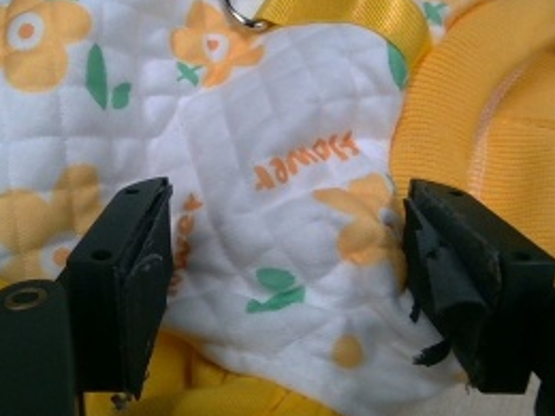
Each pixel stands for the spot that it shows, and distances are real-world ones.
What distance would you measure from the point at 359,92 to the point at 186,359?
66 millimetres

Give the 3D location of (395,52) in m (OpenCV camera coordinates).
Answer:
(0.026, -0.034, 0.102)

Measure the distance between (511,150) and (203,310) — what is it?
0.080 meters

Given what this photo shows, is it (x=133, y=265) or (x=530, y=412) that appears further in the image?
(x=530, y=412)

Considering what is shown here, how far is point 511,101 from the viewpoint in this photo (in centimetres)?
11.8

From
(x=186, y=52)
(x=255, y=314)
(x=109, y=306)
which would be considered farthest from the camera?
(x=186, y=52)

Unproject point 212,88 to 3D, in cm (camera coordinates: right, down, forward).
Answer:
(-1.5, -2.8, 10.7)

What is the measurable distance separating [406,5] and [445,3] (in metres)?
0.017

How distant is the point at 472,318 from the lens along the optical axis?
0.072 metres

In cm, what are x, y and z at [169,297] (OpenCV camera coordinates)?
(-2.2, 1.8, 9.3)

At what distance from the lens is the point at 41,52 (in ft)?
0.288

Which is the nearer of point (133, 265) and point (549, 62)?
point (133, 265)

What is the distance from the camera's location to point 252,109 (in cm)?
9.8

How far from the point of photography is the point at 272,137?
94mm

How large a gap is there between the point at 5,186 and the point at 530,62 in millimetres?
127

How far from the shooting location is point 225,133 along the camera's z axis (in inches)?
3.87

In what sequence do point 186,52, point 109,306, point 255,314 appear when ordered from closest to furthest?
point 109,306 < point 255,314 < point 186,52

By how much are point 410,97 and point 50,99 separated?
0.077 m

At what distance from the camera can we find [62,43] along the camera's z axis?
8.9cm

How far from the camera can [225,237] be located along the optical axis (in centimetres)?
9.1

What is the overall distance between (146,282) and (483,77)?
0.089 metres

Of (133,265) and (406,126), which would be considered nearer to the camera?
(133,265)

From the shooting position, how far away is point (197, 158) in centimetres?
10.0
